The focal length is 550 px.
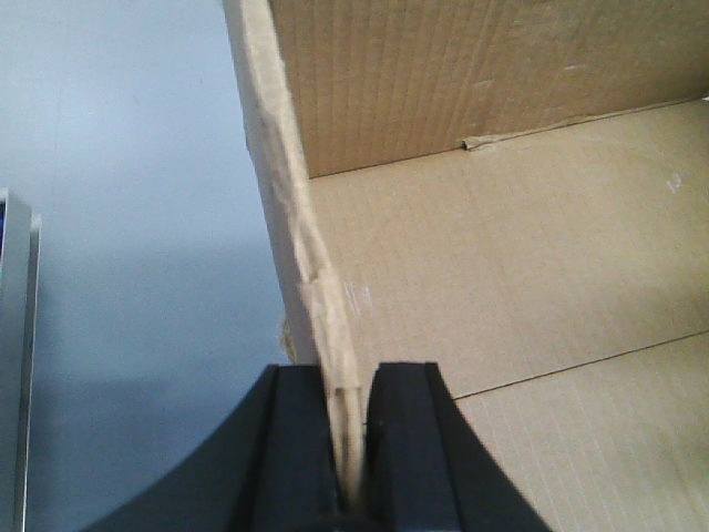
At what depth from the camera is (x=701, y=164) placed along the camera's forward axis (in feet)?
1.16

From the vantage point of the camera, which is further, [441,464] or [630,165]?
[630,165]

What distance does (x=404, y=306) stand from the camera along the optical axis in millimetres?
304

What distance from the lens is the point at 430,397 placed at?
9.4cm

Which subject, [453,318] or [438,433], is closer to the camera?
[438,433]

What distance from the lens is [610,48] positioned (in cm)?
30.2

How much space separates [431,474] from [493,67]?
0.26 meters

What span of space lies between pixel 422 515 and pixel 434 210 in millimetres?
273

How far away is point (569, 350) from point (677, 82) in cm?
19.0

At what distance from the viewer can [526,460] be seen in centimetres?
27.6

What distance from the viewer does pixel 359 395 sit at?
9.1 cm

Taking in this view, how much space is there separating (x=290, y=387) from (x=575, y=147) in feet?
1.04

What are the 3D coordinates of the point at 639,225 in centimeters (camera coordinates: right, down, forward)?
(18.2, -1.0, 33.6)

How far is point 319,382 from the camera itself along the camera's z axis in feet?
0.32

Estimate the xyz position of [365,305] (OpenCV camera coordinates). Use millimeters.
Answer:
(13, 36, 303)

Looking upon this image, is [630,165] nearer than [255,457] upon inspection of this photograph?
No

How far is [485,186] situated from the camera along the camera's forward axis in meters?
0.34

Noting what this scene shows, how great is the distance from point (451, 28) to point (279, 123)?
19.4 centimetres

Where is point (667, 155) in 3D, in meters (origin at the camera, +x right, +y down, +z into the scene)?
(0.212, -0.056, 0.358)

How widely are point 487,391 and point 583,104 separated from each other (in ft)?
0.62

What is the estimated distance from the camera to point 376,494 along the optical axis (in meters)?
0.08
